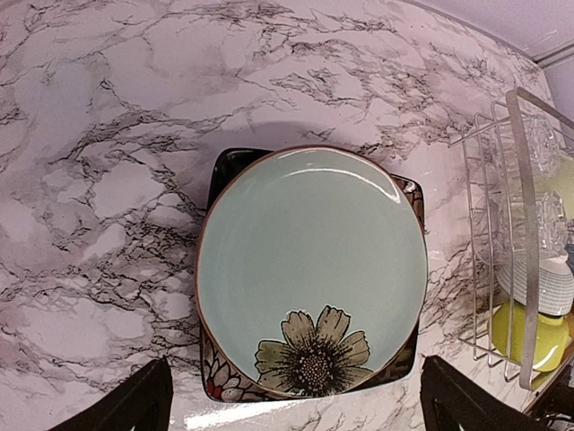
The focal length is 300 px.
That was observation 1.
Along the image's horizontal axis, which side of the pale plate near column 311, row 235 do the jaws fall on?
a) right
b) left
b
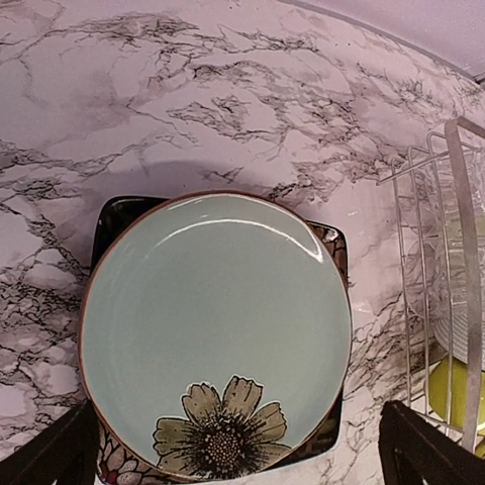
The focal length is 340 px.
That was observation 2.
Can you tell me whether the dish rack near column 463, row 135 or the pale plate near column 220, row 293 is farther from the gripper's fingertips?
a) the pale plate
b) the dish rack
b
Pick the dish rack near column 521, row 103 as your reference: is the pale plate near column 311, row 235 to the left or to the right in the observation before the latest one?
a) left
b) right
a
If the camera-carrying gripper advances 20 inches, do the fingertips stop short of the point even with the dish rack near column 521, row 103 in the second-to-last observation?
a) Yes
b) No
b
